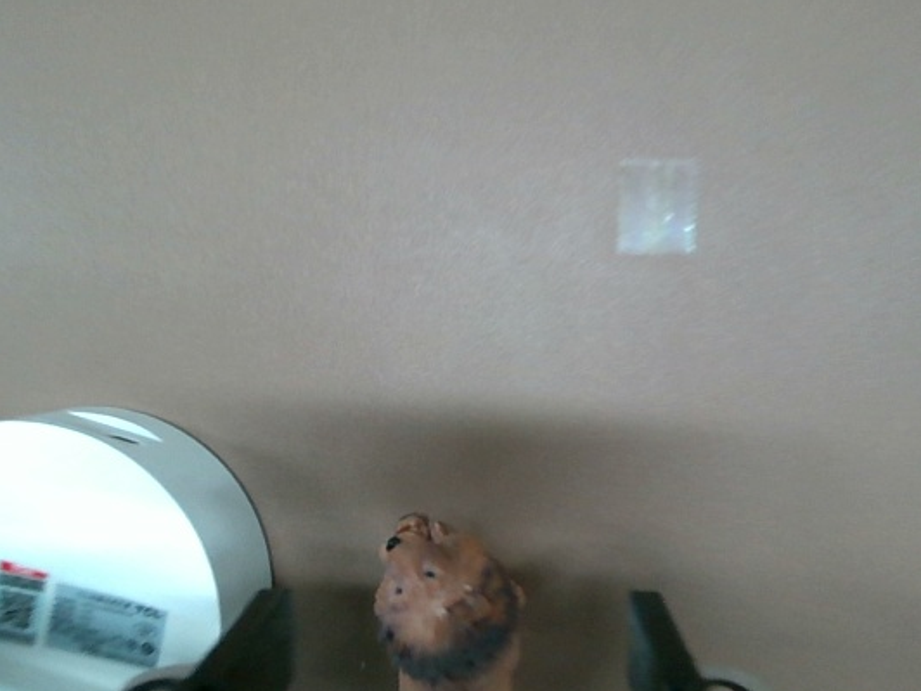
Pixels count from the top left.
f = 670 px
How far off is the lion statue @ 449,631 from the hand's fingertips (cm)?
1.8 cm
